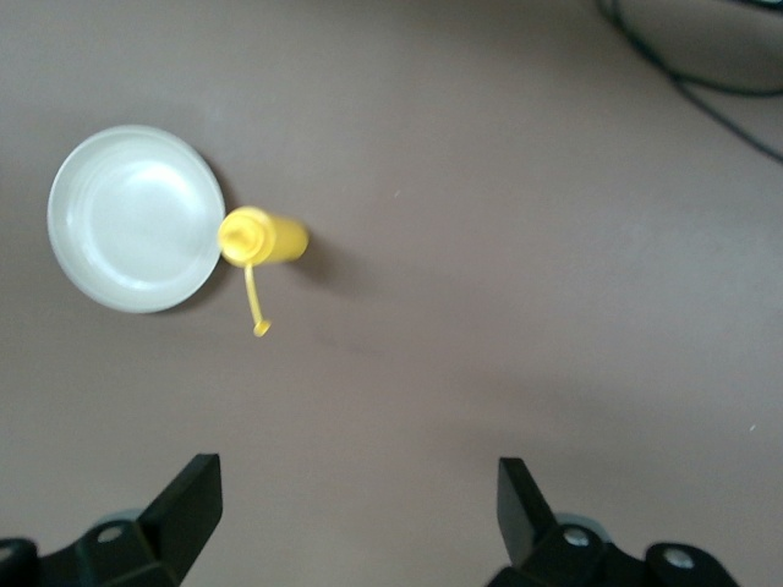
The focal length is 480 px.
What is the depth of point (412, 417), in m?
0.549
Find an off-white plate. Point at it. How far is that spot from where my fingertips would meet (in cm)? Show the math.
Where the fingertips would meet: pixel (363, 467), depth ≈ 16.4 cm
Off-white plate: pixel (137, 210), depth ≈ 53.1 cm
Ahead = object depth - fingertip depth = 53.1 - 16.4 = 36.7 cm
Right of the fingertips ≈ -27.9 cm
Down from the fingertips ≈ -15.5 cm
Distance = √(ahead² + right² + down²) = √(36.7² + (-27.9)² + (-15.5)²) = 48.6 cm
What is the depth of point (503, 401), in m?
0.543
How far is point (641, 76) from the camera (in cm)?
49.8
